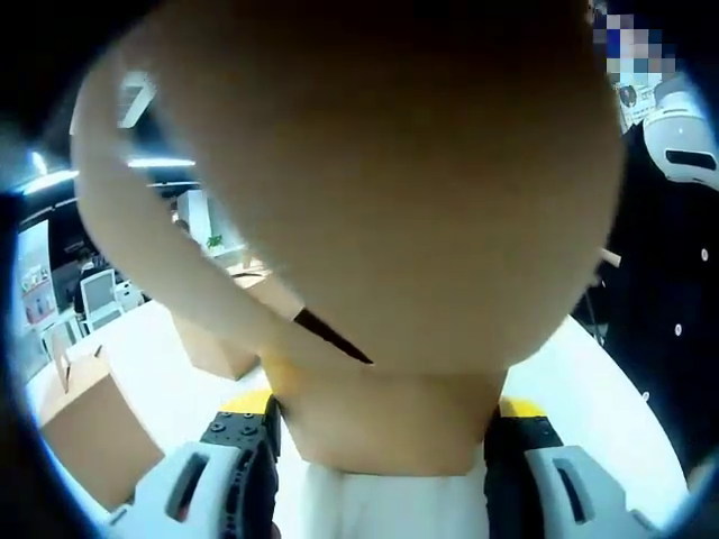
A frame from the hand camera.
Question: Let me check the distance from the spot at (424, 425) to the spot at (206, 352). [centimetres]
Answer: Looks like 22.4 centimetres.

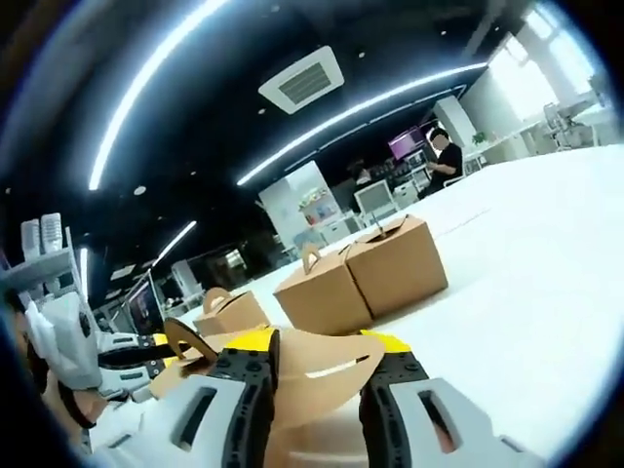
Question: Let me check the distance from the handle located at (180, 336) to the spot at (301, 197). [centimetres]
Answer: Looks like 419.9 centimetres.

